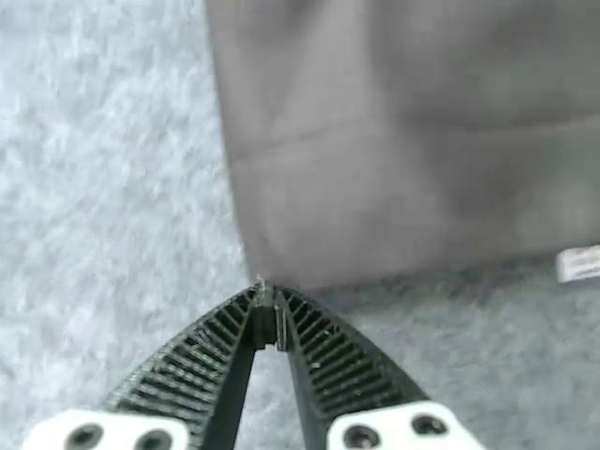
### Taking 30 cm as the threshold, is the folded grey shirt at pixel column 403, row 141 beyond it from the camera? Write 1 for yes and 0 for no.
0

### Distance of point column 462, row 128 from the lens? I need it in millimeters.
133 mm.

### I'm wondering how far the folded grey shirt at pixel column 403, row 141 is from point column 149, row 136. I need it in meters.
0.084 m.

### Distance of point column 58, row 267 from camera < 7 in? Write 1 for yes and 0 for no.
1

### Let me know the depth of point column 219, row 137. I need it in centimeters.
14.4 cm.

